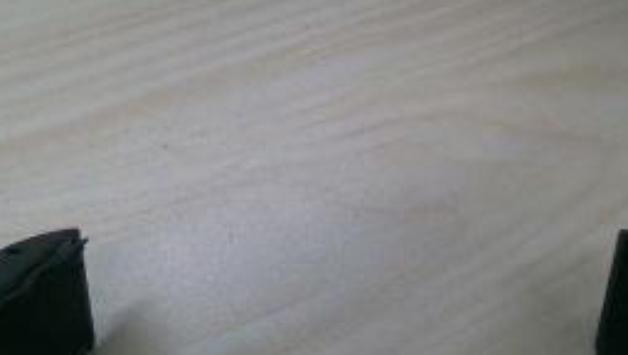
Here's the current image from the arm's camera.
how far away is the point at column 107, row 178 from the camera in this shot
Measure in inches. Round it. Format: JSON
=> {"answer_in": 5}
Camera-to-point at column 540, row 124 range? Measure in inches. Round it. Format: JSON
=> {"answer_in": 5}
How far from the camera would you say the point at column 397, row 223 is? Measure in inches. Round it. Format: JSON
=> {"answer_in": 4}
